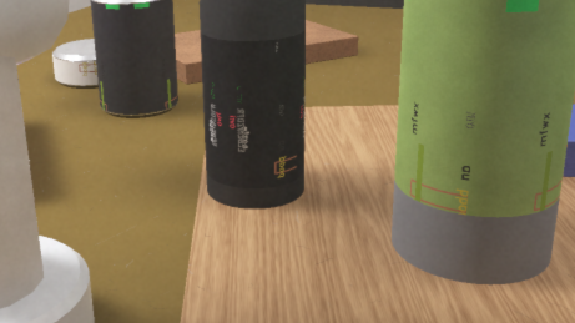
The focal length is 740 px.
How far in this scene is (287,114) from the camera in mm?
478

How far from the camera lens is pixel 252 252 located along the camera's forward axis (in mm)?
442

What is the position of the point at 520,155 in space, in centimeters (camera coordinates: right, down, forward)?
(11.5, -0.3, 38.7)

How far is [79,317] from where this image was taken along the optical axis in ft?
1.109

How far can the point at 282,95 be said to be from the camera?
470 millimetres

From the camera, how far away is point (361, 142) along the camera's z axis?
1.992 ft

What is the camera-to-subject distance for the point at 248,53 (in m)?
0.454

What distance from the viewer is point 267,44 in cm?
45.3

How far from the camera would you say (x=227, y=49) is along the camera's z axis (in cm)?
45.6

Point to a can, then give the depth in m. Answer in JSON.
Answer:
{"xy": [135, 50], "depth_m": 0.637}

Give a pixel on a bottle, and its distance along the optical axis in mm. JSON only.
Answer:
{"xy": [253, 69], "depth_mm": 458}

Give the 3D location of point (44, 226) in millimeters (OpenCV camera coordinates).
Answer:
(-157, 42, 469)
